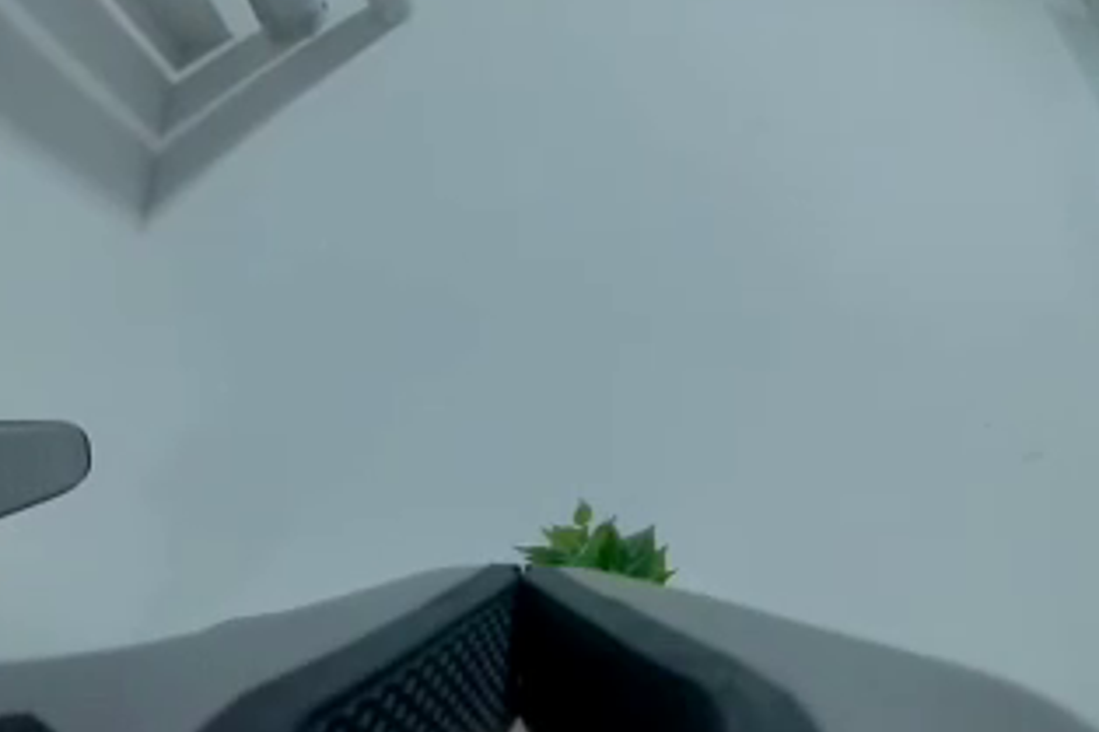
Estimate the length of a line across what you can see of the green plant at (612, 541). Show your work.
True size ≈ 15.8 cm
Opposite edges: (544, 531), (665, 549)
Size in the image = √((665 − 544)² + (549 − 531)²) = 122 px
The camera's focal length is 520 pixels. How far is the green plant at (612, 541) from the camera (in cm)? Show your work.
Distance from the camera = focal length × true size ÷ size in the image = 520 × 15.8 ÷ 122 = 67.3 cm
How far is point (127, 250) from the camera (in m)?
0.818
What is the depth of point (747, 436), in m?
0.742
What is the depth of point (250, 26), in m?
0.939
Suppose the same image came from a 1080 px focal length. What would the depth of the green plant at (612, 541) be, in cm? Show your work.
Distance from the camera = focal length × true size ÷ size in the image = 1080 × 15.8 ÷ 122 = 139.9 cm
